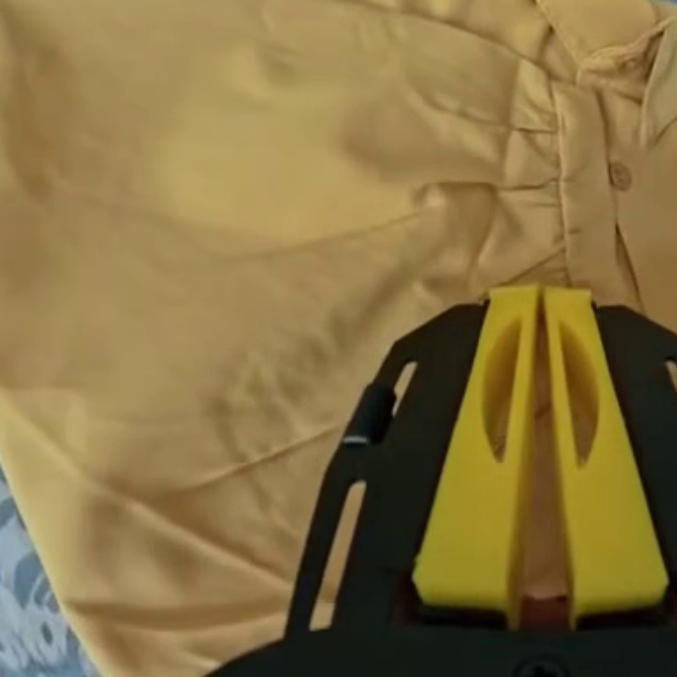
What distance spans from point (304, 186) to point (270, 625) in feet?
0.428

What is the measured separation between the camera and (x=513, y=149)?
17.9 cm

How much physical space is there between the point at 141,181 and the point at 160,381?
0.197 feet

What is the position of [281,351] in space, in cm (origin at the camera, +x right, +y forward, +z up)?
(-1.7, 15.0, -0.4)

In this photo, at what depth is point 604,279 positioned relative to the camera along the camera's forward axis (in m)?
0.184

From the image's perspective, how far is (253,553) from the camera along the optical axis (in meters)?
0.136

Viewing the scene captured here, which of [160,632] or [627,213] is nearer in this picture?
[160,632]

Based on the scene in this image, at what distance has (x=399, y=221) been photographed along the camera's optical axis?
0.534 feet

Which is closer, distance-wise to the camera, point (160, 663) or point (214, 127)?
point (160, 663)

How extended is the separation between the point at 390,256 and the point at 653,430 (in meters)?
0.106

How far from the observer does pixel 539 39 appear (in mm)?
194

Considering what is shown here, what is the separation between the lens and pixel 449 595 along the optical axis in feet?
0.206

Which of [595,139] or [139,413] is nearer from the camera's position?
[139,413]

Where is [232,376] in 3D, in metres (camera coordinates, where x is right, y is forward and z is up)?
(-0.031, 0.146, -0.011)

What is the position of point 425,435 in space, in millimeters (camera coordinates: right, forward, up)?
(14, 85, -17)

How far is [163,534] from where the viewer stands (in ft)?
0.436

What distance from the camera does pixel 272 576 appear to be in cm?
13.5

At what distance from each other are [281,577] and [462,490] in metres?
0.084

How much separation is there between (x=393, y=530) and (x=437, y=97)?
0.528ft

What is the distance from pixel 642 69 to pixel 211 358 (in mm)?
232

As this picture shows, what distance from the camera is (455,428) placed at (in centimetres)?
8.4
